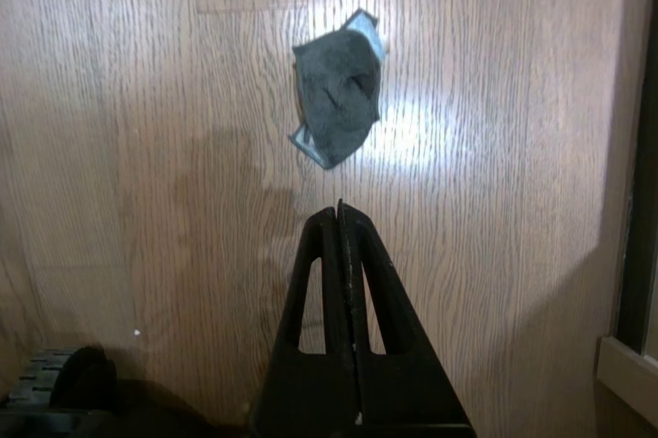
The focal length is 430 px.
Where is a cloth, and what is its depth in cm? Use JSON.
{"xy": [338, 98], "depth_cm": 43.9}
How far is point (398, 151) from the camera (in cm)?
51.3
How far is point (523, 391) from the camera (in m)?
0.57
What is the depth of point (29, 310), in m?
0.57
